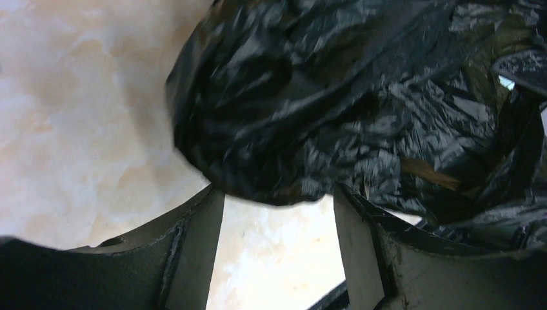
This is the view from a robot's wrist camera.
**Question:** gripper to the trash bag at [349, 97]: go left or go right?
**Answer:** Confirmed: right.

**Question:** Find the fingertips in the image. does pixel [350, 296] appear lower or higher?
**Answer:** Pixel [350, 296] is lower in the image.

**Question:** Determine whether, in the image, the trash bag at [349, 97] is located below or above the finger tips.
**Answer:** The trash bag at [349, 97] appears above the finger tips in the image.

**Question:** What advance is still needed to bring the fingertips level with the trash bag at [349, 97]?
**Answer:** 3.5 centimetres more.

